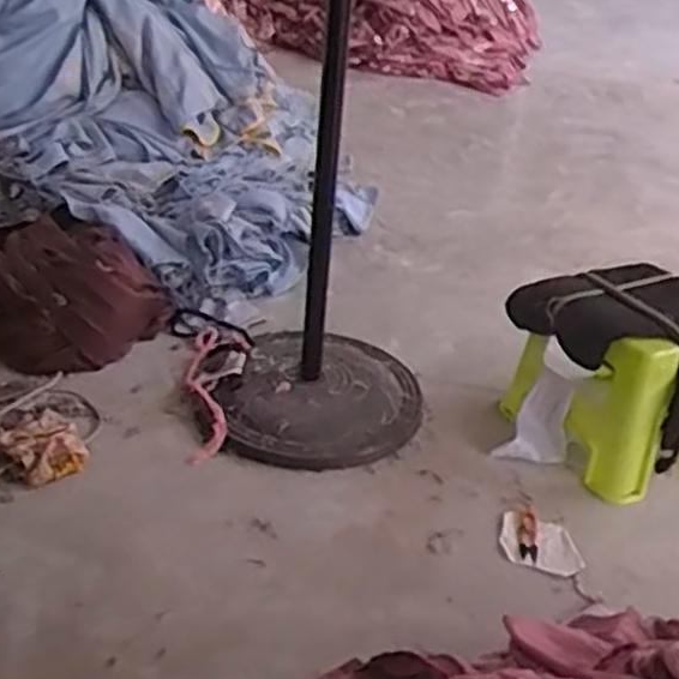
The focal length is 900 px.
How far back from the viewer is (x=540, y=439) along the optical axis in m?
1.466

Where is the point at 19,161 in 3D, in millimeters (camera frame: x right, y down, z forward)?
(-669, -373, 1879)

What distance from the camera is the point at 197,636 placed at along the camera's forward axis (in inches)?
44.32

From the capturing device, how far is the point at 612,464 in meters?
1.412

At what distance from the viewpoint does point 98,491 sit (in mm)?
1325

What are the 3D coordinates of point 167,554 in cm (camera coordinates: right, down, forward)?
(-23.9, 29.9, 124.3)

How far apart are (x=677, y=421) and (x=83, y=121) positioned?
1358 mm

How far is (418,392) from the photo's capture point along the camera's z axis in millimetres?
1612

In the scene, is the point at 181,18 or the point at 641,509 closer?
the point at 641,509

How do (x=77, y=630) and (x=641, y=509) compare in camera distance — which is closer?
(x=77, y=630)

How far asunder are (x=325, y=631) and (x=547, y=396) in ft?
1.827

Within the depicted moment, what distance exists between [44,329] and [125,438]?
0.265 meters

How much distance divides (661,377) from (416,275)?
2.539 feet

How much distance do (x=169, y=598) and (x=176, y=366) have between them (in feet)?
1.832

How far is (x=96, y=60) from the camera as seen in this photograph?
1.992m

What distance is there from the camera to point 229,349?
1.637 metres

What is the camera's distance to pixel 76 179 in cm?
189.6

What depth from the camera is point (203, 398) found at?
152.1 centimetres

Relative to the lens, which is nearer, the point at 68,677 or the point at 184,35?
the point at 68,677

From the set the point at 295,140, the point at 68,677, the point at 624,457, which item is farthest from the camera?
the point at 295,140

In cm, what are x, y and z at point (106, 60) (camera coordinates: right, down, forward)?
(-52.4, -62.6, 201.8)

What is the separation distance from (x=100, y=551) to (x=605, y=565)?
713 millimetres

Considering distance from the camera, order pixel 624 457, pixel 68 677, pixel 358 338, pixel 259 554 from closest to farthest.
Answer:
1. pixel 68 677
2. pixel 259 554
3. pixel 624 457
4. pixel 358 338
